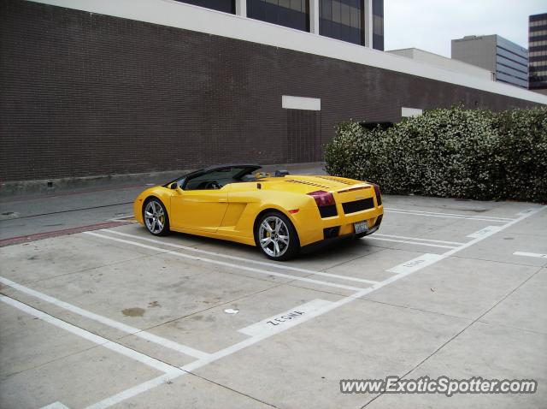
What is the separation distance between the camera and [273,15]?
28656 millimetres

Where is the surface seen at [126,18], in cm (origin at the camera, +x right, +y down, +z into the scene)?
(-528, -669, 1795)

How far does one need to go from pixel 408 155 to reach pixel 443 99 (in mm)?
27611

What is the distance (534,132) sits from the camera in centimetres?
1155

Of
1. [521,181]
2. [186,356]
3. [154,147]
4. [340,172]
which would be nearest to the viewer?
[186,356]

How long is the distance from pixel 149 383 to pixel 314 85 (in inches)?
945

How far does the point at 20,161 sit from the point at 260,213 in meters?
11.5

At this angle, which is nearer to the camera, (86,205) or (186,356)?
(186,356)

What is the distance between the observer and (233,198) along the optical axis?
734 centimetres

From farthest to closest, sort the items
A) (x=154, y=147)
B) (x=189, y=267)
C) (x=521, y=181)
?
(x=154, y=147) > (x=521, y=181) > (x=189, y=267)

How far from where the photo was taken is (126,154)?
59.5 feet

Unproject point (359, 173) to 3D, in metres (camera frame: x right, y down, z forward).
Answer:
(2.47, -0.90, 14.36)

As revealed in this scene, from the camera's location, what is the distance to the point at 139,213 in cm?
898

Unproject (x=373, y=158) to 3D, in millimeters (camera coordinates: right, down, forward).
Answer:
(2802, -1287, 14031)

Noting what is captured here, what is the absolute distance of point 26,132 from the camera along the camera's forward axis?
51.1 ft

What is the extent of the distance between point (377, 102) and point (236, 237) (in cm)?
2558

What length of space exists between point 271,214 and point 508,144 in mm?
7649

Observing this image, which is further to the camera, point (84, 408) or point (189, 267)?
point (189, 267)

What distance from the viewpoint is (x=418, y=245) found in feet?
25.5

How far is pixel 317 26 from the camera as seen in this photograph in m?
31.3

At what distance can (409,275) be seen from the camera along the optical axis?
6109 mm

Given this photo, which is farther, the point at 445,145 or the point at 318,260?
the point at 445,145

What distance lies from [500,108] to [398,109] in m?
20.9
